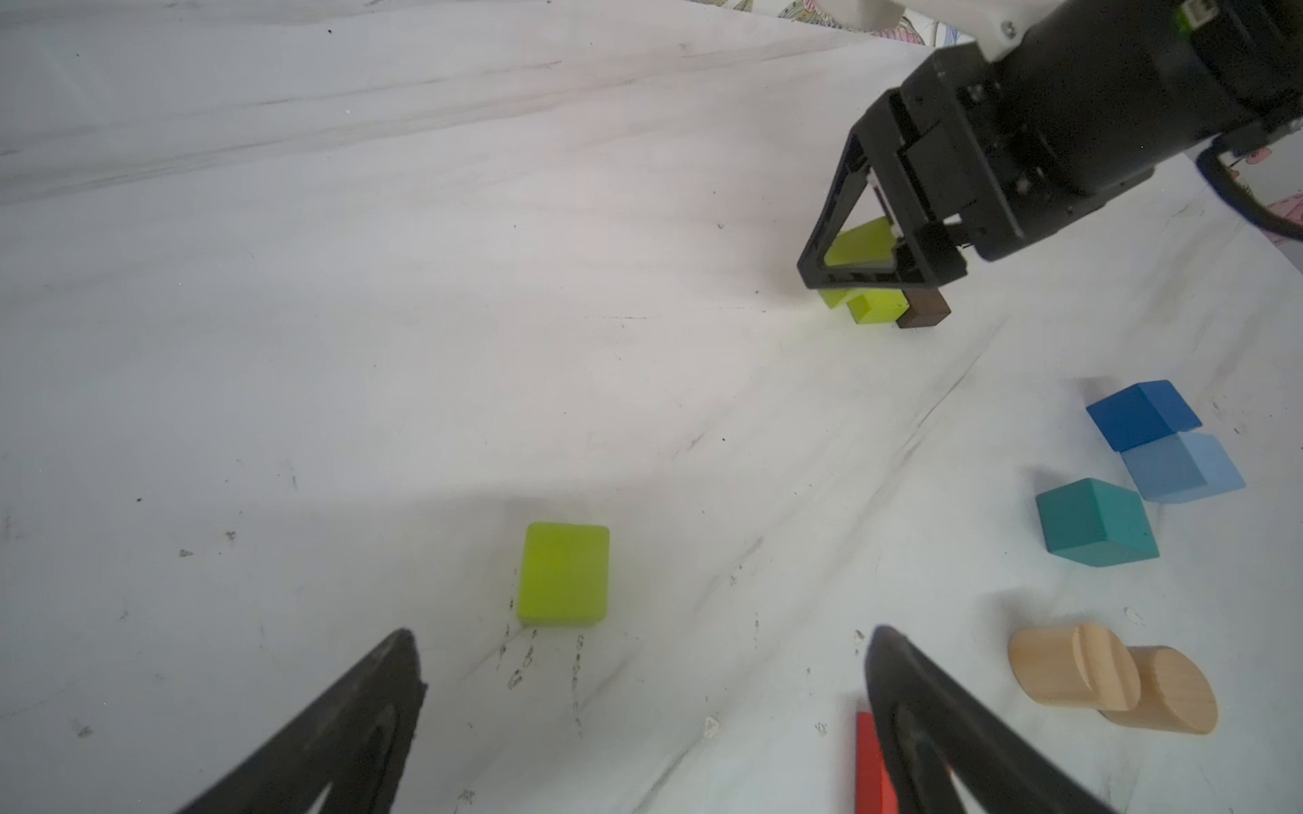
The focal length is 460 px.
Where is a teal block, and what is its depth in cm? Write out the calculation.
Location: (1097, 530)
Edge pixels: (1086, 479), (1106, 566)
Size in pixels = √((1106 − 1086)² + (566 − 479)²) = 89 px
True size ≈ 4.2 cm
Distance from the camera = focal length × true size ÷ size in pixels = 460 × 4.2 ÷ 89 = 21.7 cm
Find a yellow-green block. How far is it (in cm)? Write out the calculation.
Location: (567, 552)
Edge pixels: (520, 573), (607, 576)
Size in pixels = √((607 − 520)² + (576 − 573)²) = 87 px
True size ≈ 3.0 cm
Distance from the camera = focal length × true size ÷ size in pixels = 460 × 3.0 ÷ 87 = 15.9 cm
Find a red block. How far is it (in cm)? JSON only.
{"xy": [871, 775], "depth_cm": 16.9}
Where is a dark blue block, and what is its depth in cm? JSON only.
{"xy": [1147, 411], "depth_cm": 26.9}
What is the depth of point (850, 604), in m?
0.206
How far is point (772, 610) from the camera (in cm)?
19.7
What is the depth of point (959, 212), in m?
0.156
